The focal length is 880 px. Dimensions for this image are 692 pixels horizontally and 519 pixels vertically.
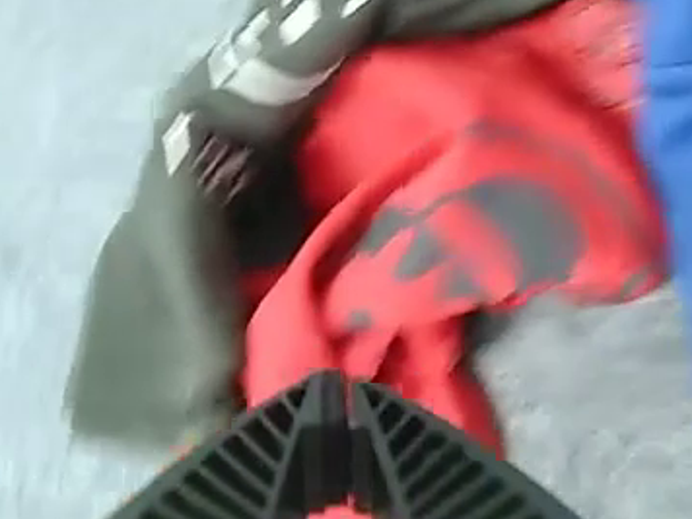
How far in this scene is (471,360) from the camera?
284 mm

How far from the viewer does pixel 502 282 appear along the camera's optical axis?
23.0 centimetres

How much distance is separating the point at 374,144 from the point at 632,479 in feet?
0.425

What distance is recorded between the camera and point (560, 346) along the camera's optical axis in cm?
26.9

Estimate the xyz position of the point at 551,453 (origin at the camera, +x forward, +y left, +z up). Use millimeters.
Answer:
(263, -62, -59)

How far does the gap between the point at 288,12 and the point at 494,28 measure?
7.3cm

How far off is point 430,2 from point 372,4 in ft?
0.059

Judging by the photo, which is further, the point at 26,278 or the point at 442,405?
the point at 26,278

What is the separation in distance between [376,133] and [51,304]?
195mm

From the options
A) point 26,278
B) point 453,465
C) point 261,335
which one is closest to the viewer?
point 453,465

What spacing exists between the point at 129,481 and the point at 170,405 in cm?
7.7

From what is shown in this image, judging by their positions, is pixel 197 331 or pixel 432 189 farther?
pixel 197 331

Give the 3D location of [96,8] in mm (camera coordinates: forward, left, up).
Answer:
(434, 121, 122)

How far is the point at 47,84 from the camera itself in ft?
1.447

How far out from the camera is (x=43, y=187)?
42.4 cm

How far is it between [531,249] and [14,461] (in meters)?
0.267

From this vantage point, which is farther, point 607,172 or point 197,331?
point 197,331

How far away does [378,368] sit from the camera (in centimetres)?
26.4

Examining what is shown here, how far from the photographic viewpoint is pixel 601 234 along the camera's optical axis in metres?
0.229

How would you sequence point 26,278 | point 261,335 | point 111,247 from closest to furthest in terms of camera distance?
point 261,335 → point 111,247 → point 26,278

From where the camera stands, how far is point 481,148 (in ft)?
0.759

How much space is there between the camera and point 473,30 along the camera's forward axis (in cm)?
27.5

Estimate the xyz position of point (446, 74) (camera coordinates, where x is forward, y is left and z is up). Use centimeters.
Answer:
(25.6, -2.9, 5.4)
